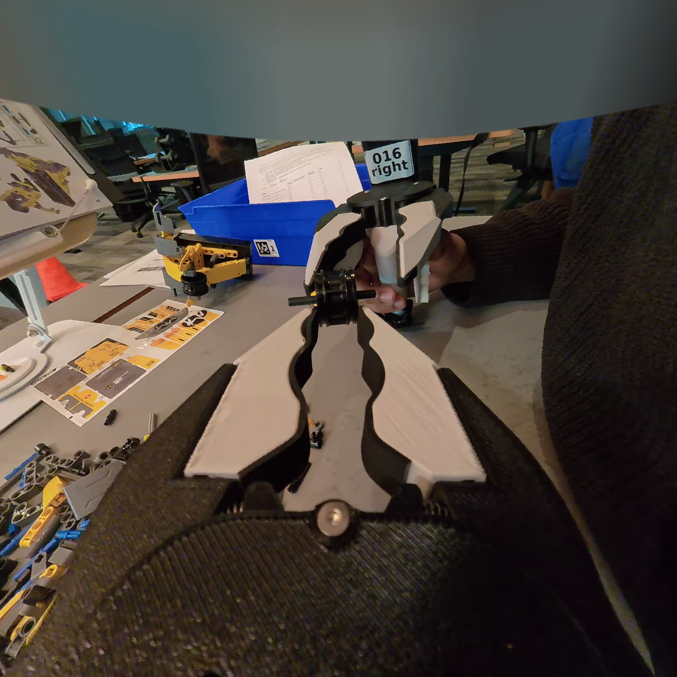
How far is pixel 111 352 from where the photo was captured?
1.147 feet

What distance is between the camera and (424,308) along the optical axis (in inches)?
13.04

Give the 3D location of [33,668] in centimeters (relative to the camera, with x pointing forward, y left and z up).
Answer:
(3.9, 4.2, -4.6)

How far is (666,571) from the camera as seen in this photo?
0.123 meters

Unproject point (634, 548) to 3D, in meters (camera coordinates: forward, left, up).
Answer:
(0.132, -0.138, -0.098)

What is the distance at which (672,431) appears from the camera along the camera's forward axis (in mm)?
125

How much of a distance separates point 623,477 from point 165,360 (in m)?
0.393

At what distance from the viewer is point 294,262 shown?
18.39 inches

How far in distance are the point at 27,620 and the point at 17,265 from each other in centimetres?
28.4

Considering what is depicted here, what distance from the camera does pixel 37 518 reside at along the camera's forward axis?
0.651ft

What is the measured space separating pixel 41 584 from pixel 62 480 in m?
0.080

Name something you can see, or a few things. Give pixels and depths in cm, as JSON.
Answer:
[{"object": "table", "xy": [238, 322], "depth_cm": 36.7}, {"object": "printed form sheet", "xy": [300, 174], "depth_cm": 55.8}, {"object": "instruction booklet", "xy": [33, 176], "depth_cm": 28.6}, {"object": "blue bin", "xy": [234, 223], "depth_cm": 44.8}, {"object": "digit", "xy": [266, 248], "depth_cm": 46.4}]

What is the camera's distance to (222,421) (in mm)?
75

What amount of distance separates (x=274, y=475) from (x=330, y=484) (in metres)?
0.145

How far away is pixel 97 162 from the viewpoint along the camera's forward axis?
3.058 metres

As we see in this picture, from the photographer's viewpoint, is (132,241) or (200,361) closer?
(200,361)

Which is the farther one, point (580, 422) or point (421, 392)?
point (580, 422)

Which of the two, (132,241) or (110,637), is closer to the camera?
(110,637)
